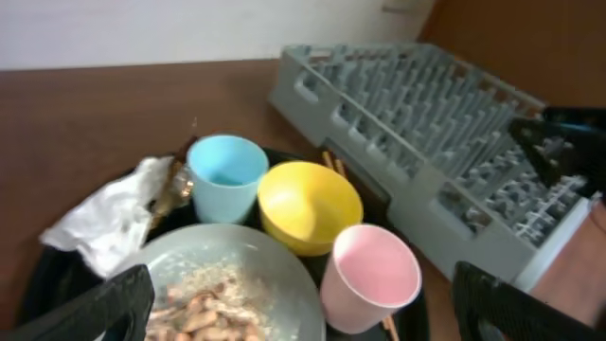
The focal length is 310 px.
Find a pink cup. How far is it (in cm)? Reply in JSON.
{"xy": [371, 282], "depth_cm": 31.9}
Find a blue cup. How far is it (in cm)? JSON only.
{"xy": [228, 162], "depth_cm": 34.0}
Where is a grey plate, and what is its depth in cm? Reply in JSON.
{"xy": [201, 245], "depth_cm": 30.6}
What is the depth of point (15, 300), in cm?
24.7
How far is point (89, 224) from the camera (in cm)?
27.0
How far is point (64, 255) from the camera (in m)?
0.271
